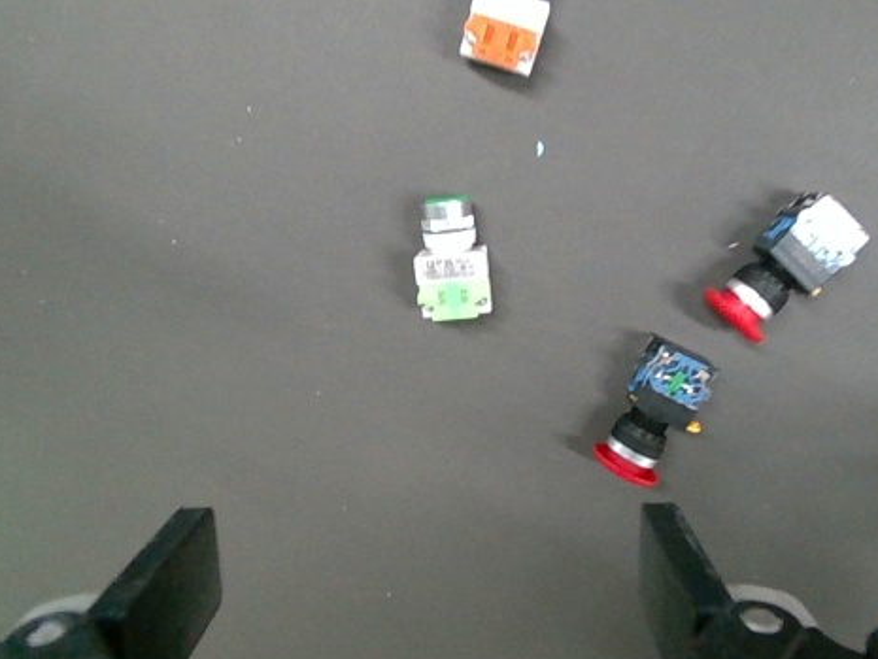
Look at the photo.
Where along the depth axis is the green-capped button at (452, 267), counting from the camera, in inches?
Answer: 14.7 inches
Is the closest approach of the TCP's axis to the green-capped button at (452, 267) within 0.92 inches? (yes/no)
Answer: no
